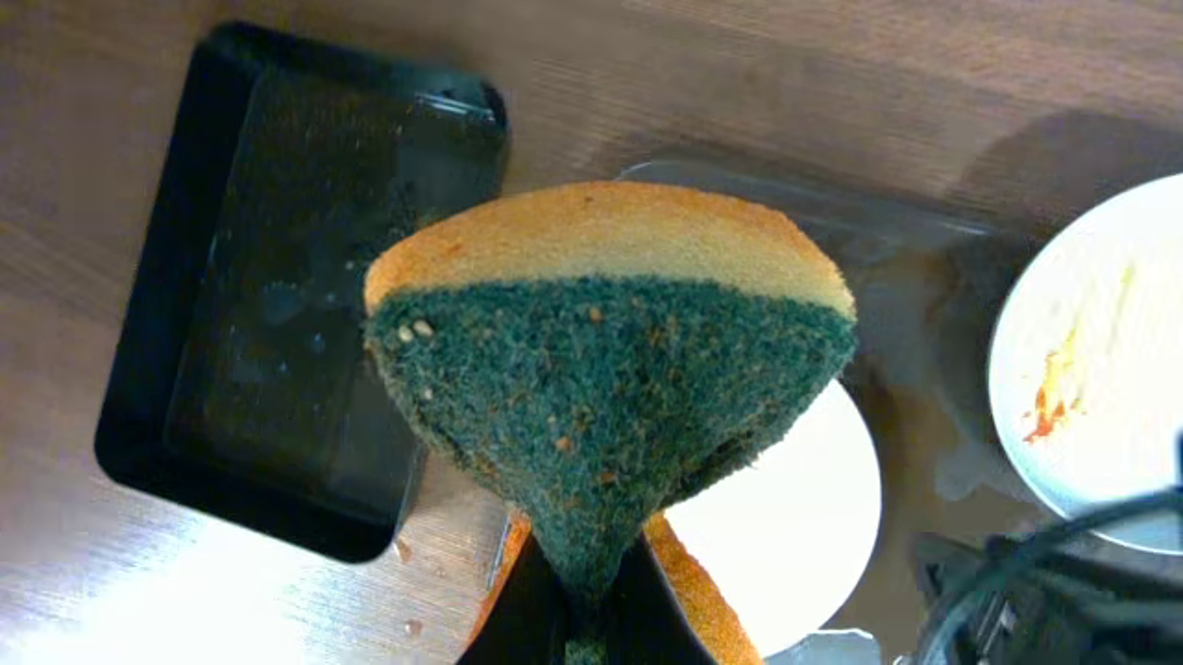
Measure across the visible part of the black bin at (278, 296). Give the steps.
True size ≈ 27.6 cm
Edges: (241, 523), (363, 53)
Size in the image = √((363 − 241)² + (523 − 53)²) = 486 px
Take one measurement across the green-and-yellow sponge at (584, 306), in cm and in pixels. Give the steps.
True size ≈ 4.9 cm
Edges: (485, 204), (741, 468)
Size in the image = √((741 − 485)² + (468 − 204)²) = 368 px
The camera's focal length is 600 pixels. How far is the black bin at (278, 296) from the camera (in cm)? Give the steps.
Depth = focal length × true size / size in the image = 600 × 27.6 / 486 = 34.1 cm
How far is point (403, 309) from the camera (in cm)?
6.8
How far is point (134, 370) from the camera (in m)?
0.346
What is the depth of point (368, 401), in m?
0.362
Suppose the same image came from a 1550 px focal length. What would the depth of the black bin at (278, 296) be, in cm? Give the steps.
Depth = focal length × true size / size in the image = 1550 × 27.6 / 486 = 88.0 cm
